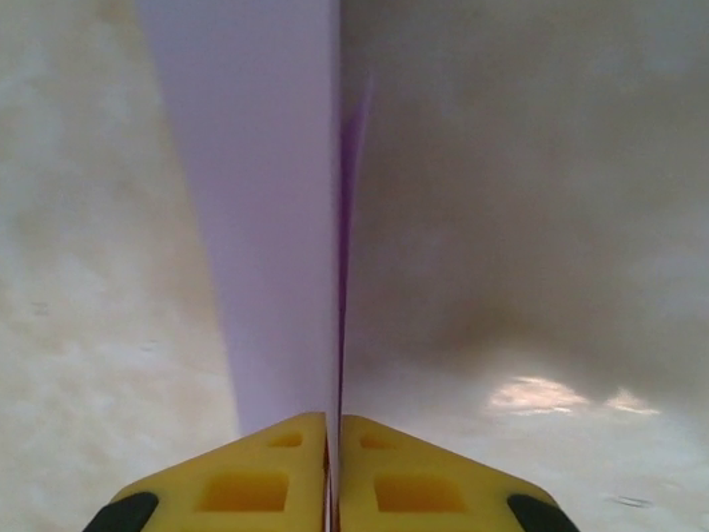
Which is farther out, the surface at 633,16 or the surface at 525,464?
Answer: The surface at 525,464.
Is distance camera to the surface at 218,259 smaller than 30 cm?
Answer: Yep.
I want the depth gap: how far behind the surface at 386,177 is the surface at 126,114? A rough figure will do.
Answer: 3 cm.
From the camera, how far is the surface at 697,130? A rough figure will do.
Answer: 10 cm.
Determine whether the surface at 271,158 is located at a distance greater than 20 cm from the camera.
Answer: Nope.
